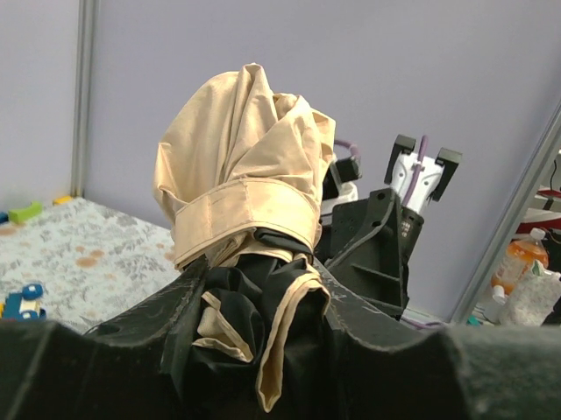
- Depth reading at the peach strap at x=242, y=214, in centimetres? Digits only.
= 11.6
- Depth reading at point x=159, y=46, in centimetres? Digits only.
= 86.6
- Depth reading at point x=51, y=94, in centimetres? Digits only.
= 85.0
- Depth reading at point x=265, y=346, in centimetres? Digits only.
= 8.7
